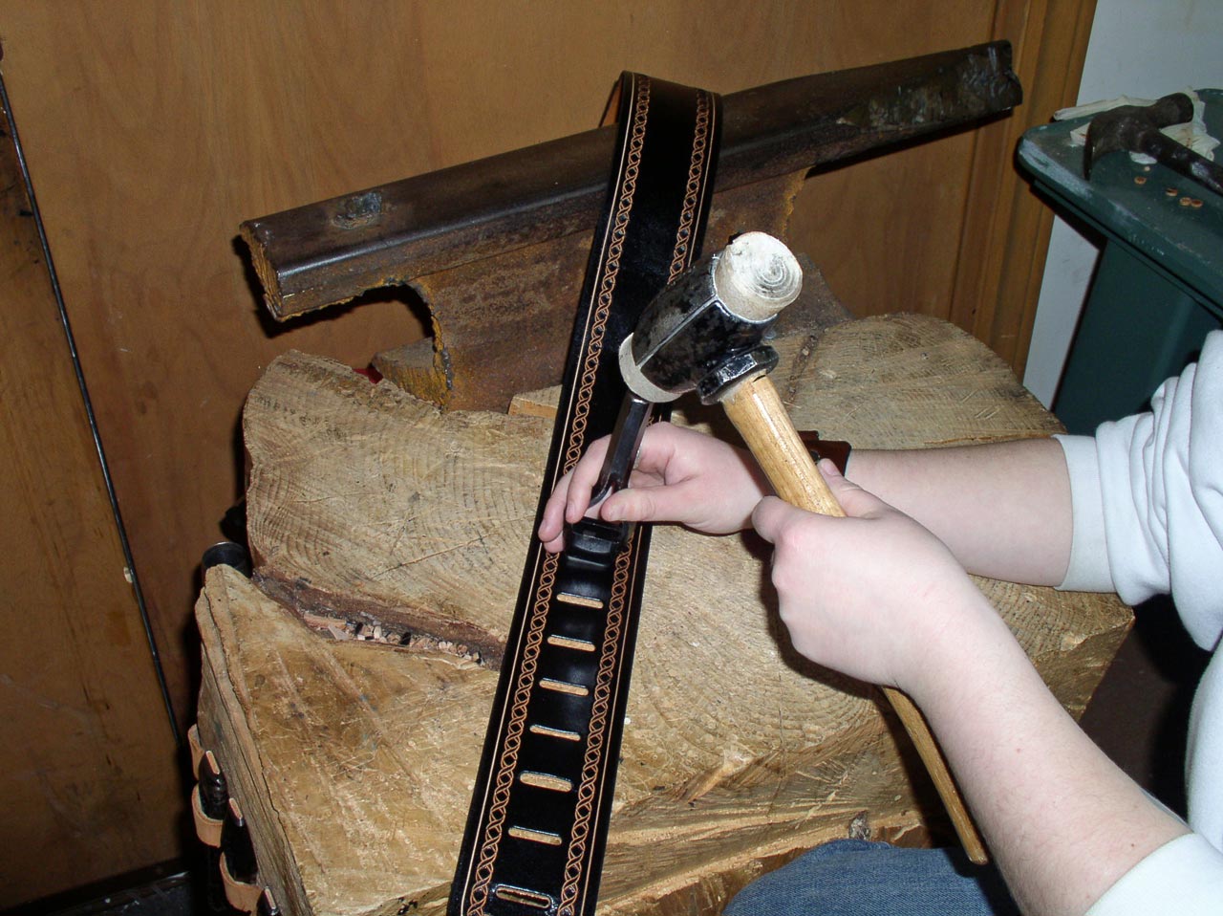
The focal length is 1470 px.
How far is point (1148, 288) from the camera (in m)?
1.111
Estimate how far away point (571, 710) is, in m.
0.756
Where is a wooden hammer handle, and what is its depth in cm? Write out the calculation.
Location: (817, 496)
Endpoints: (743, 382), (982, 860)
Size in pixels = √((982 − 743)² + (860 − 382)²) = 534 px
Actual size ≈ 25.0 cm
Depth = focal length × actual size / size in pixels = 1470 × 25.0 / 534 = 68.8 cm
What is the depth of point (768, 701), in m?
0.764
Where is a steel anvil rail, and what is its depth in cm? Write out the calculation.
Location: (584, 164)
Endpoints: (260, 269), (1012, 73)
Size in pixels = √((1012 − 260)² + (269 − 73)²) = 777 px
Actual size ≈ 47.1 cm
Depth = focal length × actual size / size in pixels = 1470 × 47.1 / 777 = 89.1 cm
